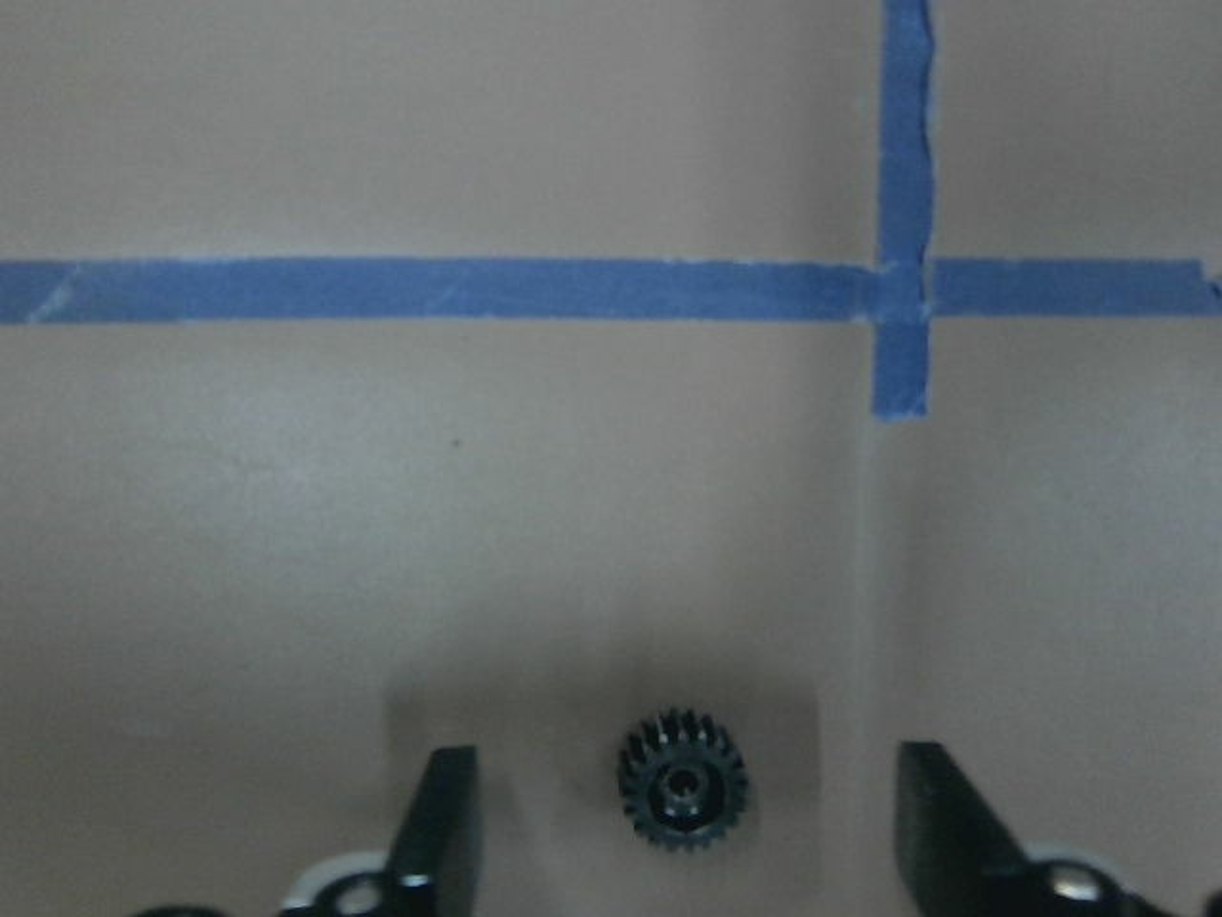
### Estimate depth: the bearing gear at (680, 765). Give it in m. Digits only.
0.15

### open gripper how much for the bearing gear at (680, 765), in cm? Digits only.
2

